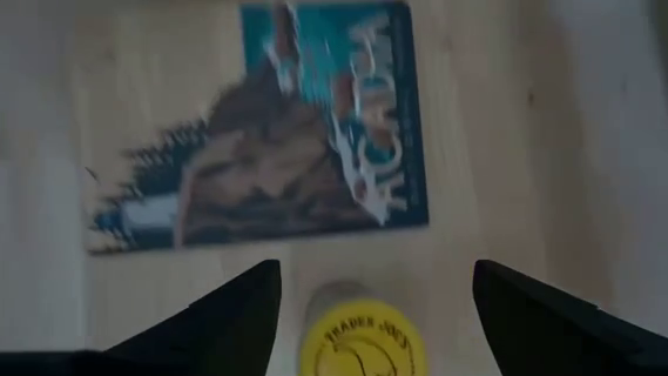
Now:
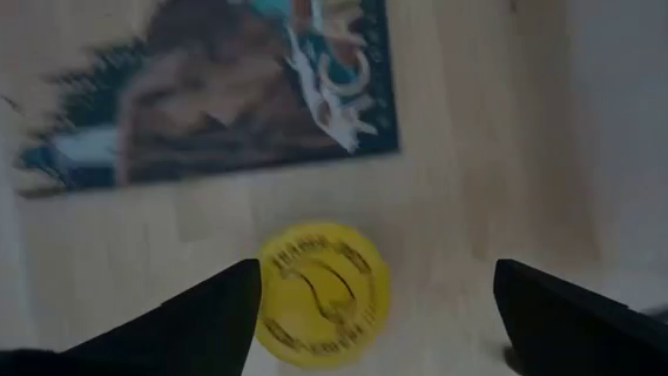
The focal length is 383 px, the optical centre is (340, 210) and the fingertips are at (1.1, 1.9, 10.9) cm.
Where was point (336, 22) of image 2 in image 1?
[374, 110]
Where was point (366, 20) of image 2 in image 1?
[401, 108]
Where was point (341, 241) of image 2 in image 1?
[385, 320]
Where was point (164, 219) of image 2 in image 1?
[214, 279]
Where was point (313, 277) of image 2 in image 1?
[361, 351]
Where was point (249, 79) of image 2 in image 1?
[296, 158]
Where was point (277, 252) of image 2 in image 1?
[331, 327]
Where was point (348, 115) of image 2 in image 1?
[382, 191]
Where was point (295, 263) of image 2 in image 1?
[345, 338]
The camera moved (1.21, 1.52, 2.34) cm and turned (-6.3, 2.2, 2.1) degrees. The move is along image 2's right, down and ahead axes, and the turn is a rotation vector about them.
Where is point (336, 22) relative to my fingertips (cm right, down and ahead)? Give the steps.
Same point in image 1: (374, 110)
Lens distortion: small
Without the rotation = (374, 110) rotated by (6.3, -2.2, -2.1) degrees = (356, 63)
Disparity in y = 63 - 22 = 41 px
Pixels from centre = 63 - 210 = -147 px
Depth = (focal length · move down - pixels from centre · move ahead) / disparity = (383 · 1.52 - (-147) · 2.34) / 41 = (582.16 - (-343.98)) / 41 = 926.14 / 41 = 22.6 cm
Right of the camera = (x - centre x) · depth / focal length = (336 - 340) · 22.6 / 383 = -0.2 cm
Down from the camera = (y - centre y) · depth / focal length = (22 - 210) · 22.6 / 383 = -11.1 cm
From the fingertips = (right, down, depth) - fingertips = (-0.2, -11.1, 22.6) - (1.1, 1.9, 10.9) = (-1.3, -13.0, 11.7) cm
Would closing now pinch that exact spot? no
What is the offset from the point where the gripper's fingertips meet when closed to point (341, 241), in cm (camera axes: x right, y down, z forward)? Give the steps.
Same point in image 1: (385, 320)
Lens distortion: small
Without the rotation = (385, 320) rotated by (6.3, -2.2, -2.1) degrees = (372, 274)
Disparity in y = 274 - 241 = 33 px
Pixels from centre = 274 - 210 = 64 px
Depth = (focal length · move down - pixels from centre · move ahead) / disparity = (383 · 1.52 - 64 · 2.34) / 33 = (582.16 - 149.76) / 33 = 432.4 / 33 = 13.1 cm
Right of the camera = (x - centre x) · depth / focal length = (341 - 340) · 13.1 / 383 = 0.0 cm
Down from the camera = (y - centre y) · depth / focal length = (241 - 210) · 13.1 / 383 = 1.1 cm
From the fingertips = (right, down, depth) - fingertips = (0.0, 1.1, 13.1) - (1.1, 1.9, 10.9) = (-1.1, -0.8, 2.2) cm
Would closing now pinch that exact spot? no
